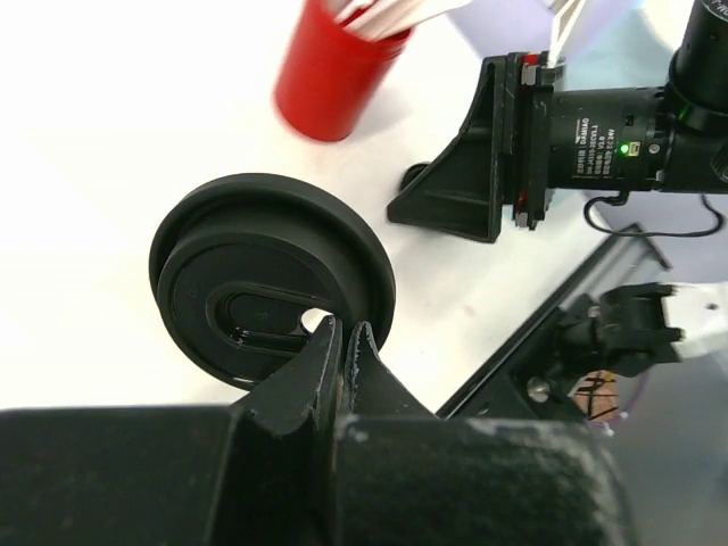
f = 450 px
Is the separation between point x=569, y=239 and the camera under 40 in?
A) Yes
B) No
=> A
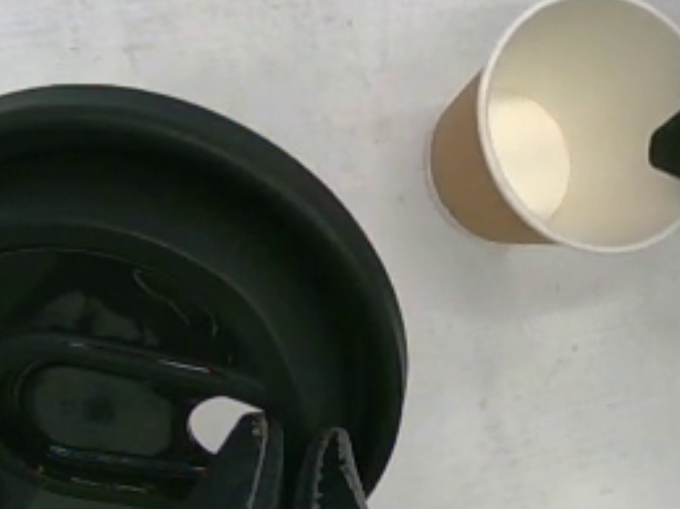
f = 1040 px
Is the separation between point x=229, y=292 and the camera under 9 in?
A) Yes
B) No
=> A
